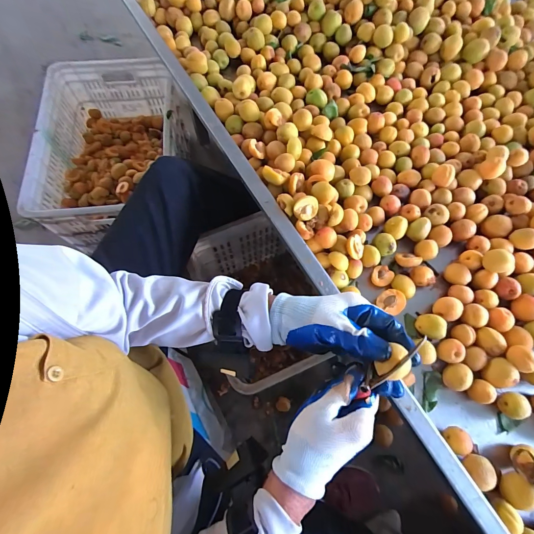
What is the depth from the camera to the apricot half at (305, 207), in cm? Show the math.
Opposite edges: (305, 195), (305, 221)
True size across the view ≈ 4.3 cm
Size in the image = 221 - 195 = 26 px
Focal length ≈ 300 px
Depth = focal length * true size / size in the image = 300 * 4.3 / 26 = 49.6 cm
